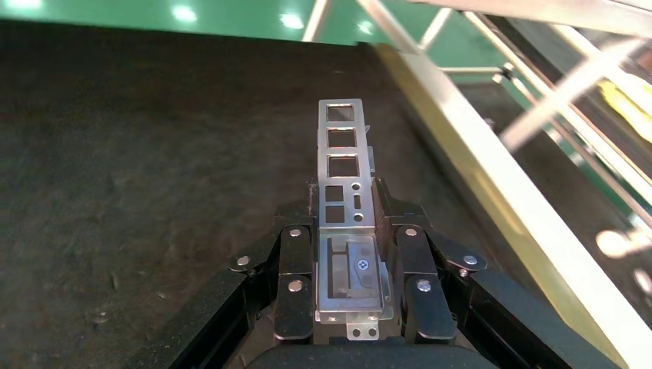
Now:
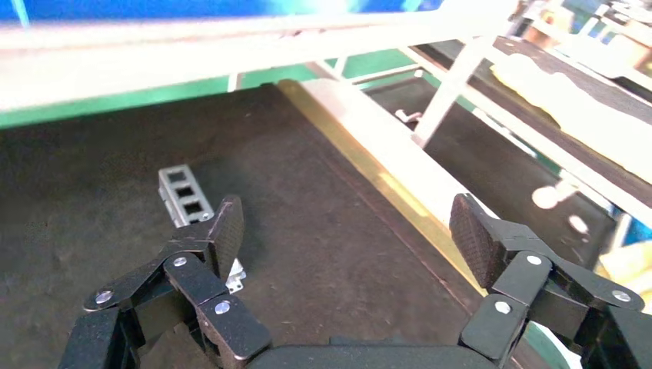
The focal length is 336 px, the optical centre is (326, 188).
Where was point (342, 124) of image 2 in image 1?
[438, 106]
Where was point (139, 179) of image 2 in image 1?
[215, 114]
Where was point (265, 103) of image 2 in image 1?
[358, 63]
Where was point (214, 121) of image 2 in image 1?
[302, 69]
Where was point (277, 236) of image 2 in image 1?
hidden
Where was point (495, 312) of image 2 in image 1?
on the gripper
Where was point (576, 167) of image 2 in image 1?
out of view
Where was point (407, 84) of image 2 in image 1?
[483, 87]
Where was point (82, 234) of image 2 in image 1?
[141, 161]
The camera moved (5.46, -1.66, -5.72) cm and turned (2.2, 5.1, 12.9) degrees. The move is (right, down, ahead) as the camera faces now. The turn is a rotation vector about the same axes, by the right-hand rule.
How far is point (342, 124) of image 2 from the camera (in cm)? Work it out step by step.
Same point in image 1: (438, 106)
Lens distortion: small
With the camera's turn undone = (438, 106) rotated by (-2.2, -5.1, -12.9) degrees = (386, 102)
Shift in x = 386 - 342 = 44 px
Pixels from centre = 386 - 326 = 60 px
Depth = (focal length * move right - pixels from centre * move ahead) / shift = (336 * 5.46 - 60 * (-5.72)) / 44 = (1834.56 - (-343.2)) / 44 = 2177.76 / 44 = 49.5 cm
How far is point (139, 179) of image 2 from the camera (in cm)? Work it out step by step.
Same point in image 1: (215, 114)
Lens distortion: small
With the camera's turn undone = (215, 114) rotated by (-2.2, -5.1, -12.9) degrees = (169, 156)
Shift in x = 169 - 139 = 30 px
Pixels from centre = 169 - 326 = -157 px
Depth = (focal length * move right - pixels from centre * move ahead) / shift = (336 * 5.46 - (-157) * (-5.72)) / 30 = (1834.56 - 898.04) / 30 = 936.52 / 30 = 31.2 cm
